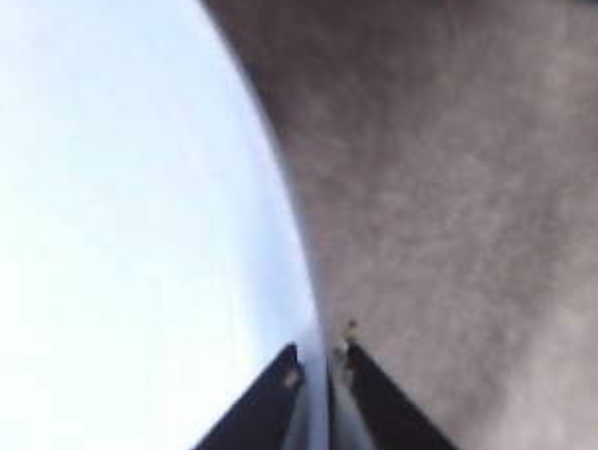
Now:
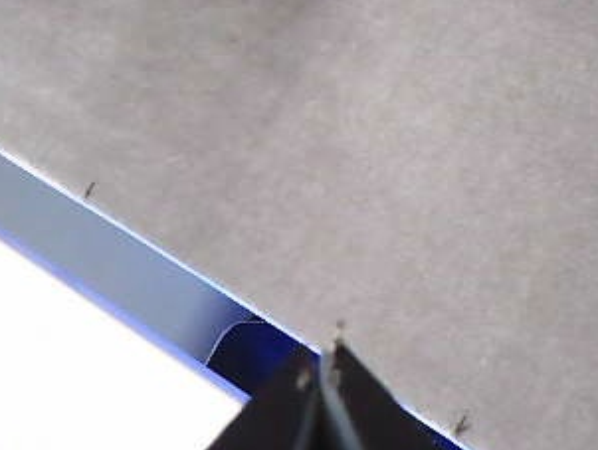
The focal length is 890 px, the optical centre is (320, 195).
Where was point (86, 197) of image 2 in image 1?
out of view
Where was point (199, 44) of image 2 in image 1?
out of view
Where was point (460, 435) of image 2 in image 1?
out of view
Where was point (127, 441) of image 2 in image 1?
out of view
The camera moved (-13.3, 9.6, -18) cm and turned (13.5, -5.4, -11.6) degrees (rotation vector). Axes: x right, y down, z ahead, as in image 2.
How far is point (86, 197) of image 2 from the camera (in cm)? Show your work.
In image 1: out of view, so can't triangulate
Estimated depth ≈ 45.7 cm
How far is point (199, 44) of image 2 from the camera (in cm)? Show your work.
In image 1: out of view, so can't triangulate
Estimated depth ≈ 45.1 cm
